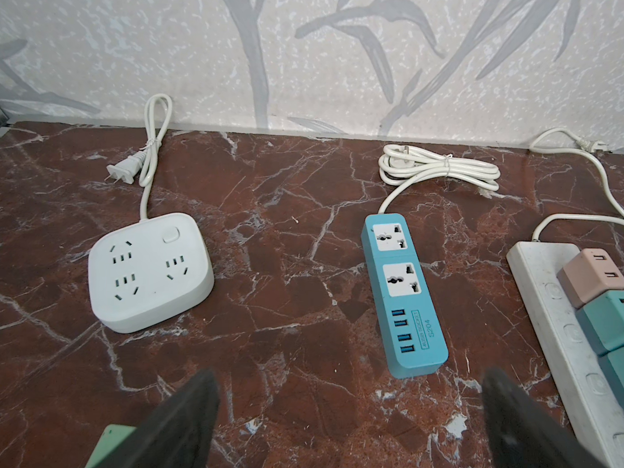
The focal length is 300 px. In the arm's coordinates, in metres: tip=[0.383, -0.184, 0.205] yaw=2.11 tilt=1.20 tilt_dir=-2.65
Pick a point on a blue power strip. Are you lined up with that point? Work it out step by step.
Blue power strip: pixel (406, 300)
Spot straight below the gripper: (315, 458)
Error right in the image ≈ 0.080 m
Error up in the image ≈ 0.114 m
Image right, in the arm's axes = (cos(yaw), sin(yaw)) = (cos(2.11), sin(2.11)) = (-0.513, 0.858)
Image up, in the arm's axes = (-sin(yaw), cos(yaw)) = (-0.858, -0.513)
Move = error right · image right + error up · image up = 0.080 · (-0.513, 0.858) + 0.114 · (-0.858, -0.513) = (-0.139, 0.010) m
Goal = tip + move = (0.383, -0.184) + (-0.139, 0.010) = (0.244, -0.174) m
Length of the move = √((-0.139)² + 0.010²) = 0.139 m
Lined up (within 0.02 m)? 0.139 ≥ 0.02, so no
